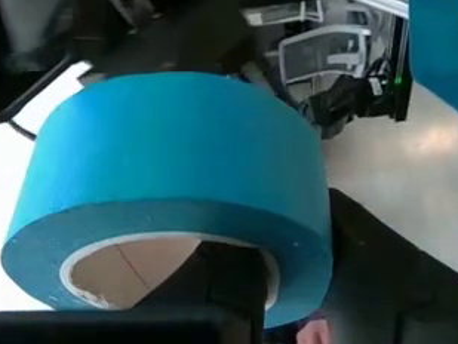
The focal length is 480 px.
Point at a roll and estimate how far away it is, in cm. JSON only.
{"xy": [177, 163], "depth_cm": 7.6}
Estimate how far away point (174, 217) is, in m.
0.077
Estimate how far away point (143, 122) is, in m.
0.081
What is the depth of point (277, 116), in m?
0.087
